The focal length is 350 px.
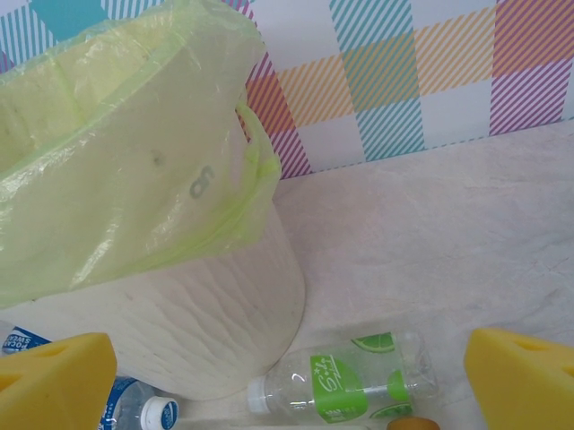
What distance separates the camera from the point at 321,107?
49.4cm

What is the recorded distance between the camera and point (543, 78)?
0.437 metres

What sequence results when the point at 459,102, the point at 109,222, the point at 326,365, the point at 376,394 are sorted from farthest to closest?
the point at 459,102
the point at 326,365
the point at 376,394
the point at 109,222

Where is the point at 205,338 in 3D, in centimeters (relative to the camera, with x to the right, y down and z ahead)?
(-6.1, 9.7, 27.8)

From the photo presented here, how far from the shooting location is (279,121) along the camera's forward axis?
518 millimetres

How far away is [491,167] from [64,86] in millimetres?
494

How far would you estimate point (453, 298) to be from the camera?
0.351 m

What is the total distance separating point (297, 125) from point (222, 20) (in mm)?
304

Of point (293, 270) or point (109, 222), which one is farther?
point (293, 270)

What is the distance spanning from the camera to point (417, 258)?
39.6 cm

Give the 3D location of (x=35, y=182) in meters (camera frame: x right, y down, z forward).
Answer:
(-0.112, -0.015, 0.159)

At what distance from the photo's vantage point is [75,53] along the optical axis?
12.98 inches

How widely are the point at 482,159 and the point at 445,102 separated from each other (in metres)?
0.091

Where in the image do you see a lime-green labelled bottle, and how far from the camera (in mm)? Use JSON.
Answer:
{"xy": [345, 386], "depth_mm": 276}

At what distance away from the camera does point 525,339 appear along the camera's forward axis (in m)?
0.082

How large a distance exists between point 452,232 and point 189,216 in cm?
31.4

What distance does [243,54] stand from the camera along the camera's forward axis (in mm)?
218

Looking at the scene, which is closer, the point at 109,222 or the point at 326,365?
the point at 109,222
